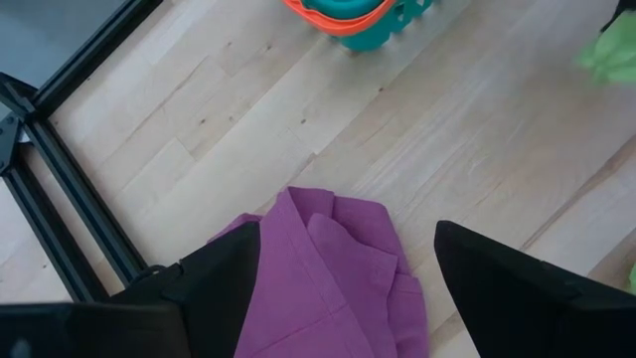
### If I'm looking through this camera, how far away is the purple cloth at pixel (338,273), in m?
0.237 m

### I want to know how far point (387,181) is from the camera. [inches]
12.0 in

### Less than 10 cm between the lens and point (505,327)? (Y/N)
Y

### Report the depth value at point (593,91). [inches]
11.0 in

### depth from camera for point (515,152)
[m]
0.284 m

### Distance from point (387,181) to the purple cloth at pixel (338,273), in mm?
108 mm

